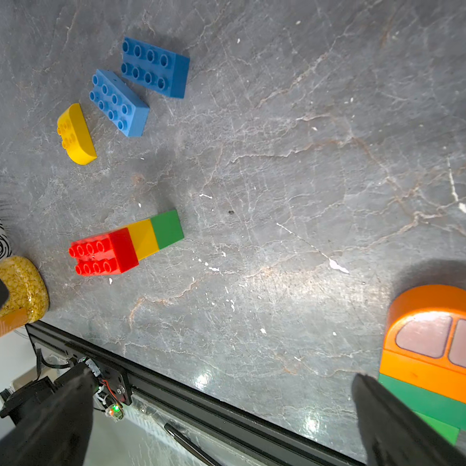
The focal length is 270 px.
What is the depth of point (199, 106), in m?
0.243
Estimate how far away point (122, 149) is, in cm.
31.5
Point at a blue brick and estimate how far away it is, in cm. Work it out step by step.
Location: (113, 96)
Edges: (106, 115), (131, 90)
Span in the image = √((131 − 106)² + (115 − 90)²) = 35 px
Actual span ≈ 3.5 cm
Distance = focal length × actual span / span in the image = 270 × 3.5 / 35 = 27.0 cm
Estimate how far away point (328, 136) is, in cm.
19.4
